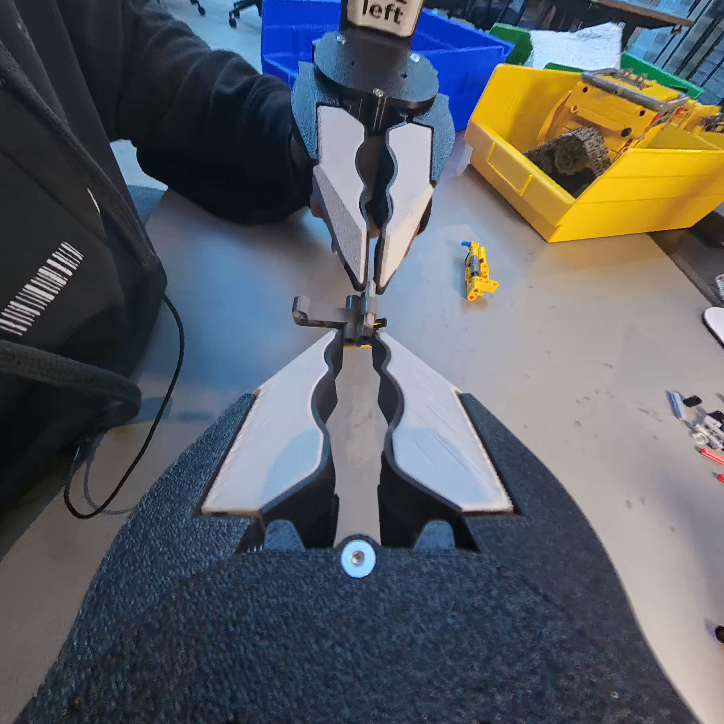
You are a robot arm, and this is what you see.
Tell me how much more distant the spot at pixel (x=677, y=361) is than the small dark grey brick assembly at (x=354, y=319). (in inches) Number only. 5.0
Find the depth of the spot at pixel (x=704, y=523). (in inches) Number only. 7.6
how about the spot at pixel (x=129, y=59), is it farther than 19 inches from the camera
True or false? false
